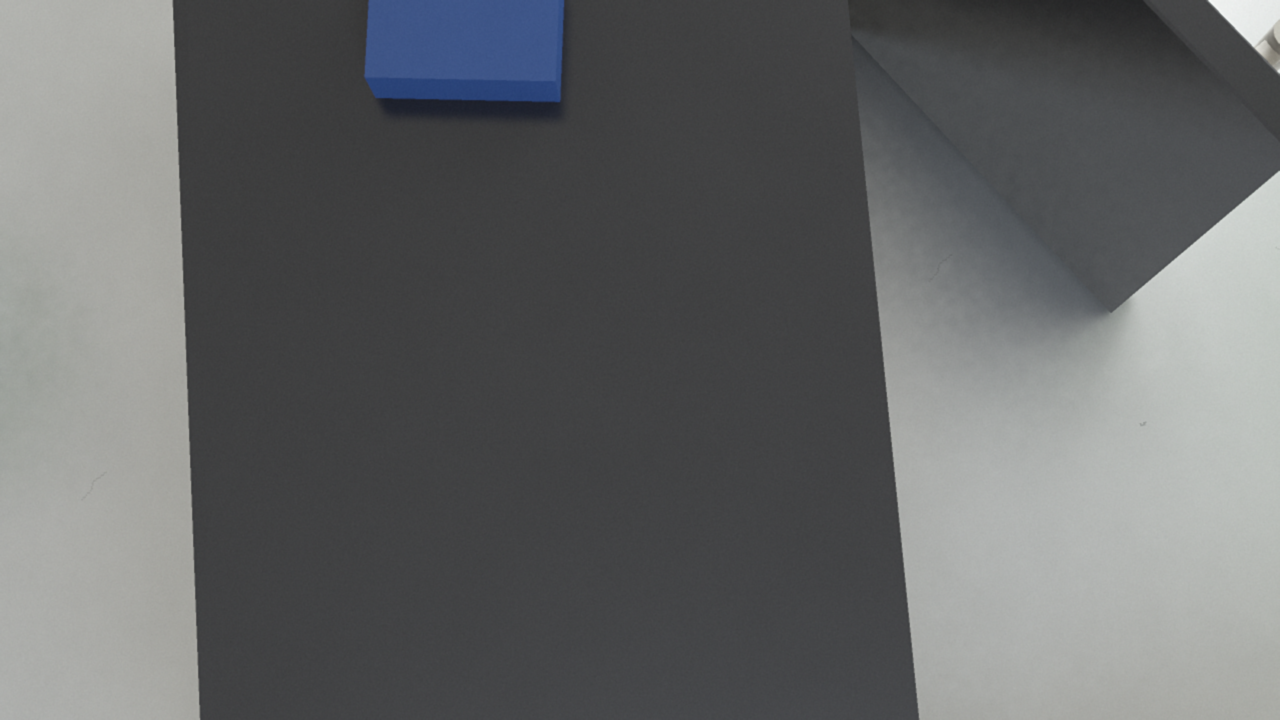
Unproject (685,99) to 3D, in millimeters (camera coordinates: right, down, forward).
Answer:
(13, -74, 539)

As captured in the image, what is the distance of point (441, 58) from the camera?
1.715ft

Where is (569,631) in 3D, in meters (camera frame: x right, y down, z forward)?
(-0.019, 0.074, 0.515)

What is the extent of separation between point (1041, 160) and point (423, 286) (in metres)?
0.28

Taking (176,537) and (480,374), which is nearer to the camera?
(480,374)

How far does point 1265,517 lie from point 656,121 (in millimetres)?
348

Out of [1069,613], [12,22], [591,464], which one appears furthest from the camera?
[12,22]

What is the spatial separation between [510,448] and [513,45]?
0.11 m

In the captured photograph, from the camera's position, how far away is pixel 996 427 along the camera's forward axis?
759mm

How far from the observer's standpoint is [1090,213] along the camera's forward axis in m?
0.70

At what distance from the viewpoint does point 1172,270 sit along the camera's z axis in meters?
0.77

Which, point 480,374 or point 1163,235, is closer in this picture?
point 480,374

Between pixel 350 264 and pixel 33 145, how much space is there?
313mm

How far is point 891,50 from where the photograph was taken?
757mm

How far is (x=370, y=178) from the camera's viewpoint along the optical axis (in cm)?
53.7

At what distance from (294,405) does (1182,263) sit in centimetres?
40.1

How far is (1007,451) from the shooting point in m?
0.76

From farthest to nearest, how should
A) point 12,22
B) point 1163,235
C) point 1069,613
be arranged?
point 12,22, point 1069,613, point 1163,235

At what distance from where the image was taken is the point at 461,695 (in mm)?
513

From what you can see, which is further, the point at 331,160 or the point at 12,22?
the point at 12,22

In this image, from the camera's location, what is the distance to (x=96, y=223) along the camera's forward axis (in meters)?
0.78

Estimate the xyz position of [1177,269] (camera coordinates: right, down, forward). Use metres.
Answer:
(0.218, -0.037, 0.768)

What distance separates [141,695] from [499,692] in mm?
288
